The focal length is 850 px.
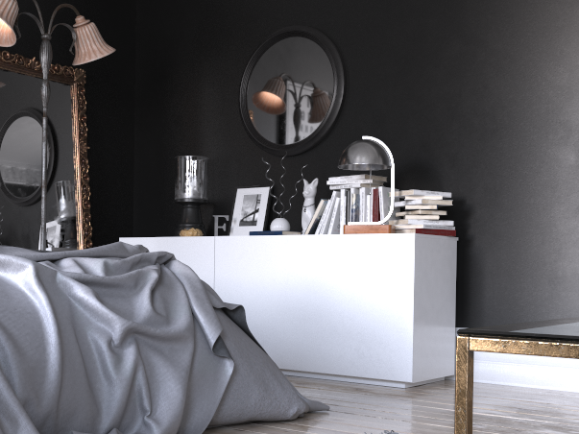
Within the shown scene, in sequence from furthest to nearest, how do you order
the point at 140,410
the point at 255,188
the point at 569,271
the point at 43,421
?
the point at 255,188
the point at 569,271
the point at 140,410
the point at 43,421

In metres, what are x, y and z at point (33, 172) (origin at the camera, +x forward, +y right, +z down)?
(6.13, -1.86, -0.33)

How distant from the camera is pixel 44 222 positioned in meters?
5.48

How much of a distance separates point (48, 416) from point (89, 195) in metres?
3.93

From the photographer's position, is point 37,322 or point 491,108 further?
point 491,108

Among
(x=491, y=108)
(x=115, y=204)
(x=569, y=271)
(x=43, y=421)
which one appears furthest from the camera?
(x=115, y=204)

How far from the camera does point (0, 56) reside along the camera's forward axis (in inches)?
236

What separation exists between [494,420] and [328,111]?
8.96ft

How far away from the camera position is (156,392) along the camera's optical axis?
314 cm

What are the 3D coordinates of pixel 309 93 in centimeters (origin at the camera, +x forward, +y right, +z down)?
(606, 14, -86)

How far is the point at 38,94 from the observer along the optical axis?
6258 mm

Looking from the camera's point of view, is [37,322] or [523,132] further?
[523,132]

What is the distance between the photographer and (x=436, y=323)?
502 centimetres

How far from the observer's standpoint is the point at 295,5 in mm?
6218

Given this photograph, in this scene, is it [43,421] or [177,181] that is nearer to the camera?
[43,421]

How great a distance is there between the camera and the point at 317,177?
601 centimetres

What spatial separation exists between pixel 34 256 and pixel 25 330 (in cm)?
55

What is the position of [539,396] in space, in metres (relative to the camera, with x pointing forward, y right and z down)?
(4.67, 1.36, 0.98)

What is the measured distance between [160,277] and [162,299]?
0.21m

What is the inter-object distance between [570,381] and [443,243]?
41.9 inches

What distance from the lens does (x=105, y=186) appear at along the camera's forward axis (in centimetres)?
682

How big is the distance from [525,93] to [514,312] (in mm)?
1299

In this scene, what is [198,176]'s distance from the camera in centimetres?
636
